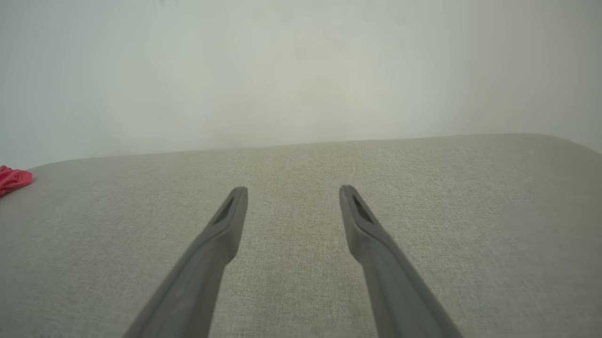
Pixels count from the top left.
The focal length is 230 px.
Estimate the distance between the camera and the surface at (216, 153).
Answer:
The surface at (216, 153) sits about 37.9 centimetres away.
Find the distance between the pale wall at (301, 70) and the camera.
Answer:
Somewhere near 45.3 centimetres.
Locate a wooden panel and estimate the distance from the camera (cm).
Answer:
I don't see a wooden panel.
